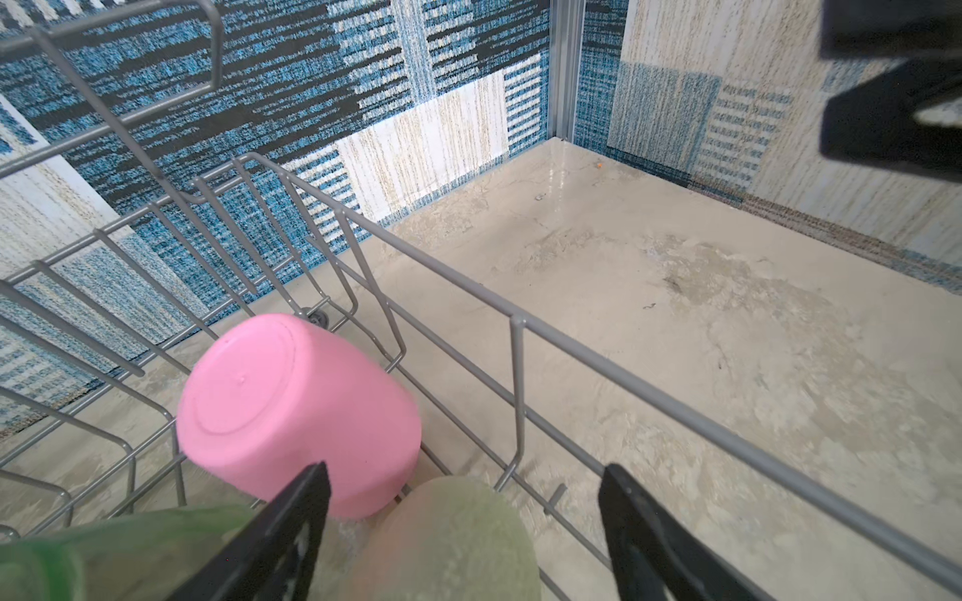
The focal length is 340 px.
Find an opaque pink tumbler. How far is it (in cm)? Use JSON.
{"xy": [288, 401], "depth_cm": 12.2}
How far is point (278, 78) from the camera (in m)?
0.334
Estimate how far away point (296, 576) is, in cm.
7.7
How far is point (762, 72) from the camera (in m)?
0.342
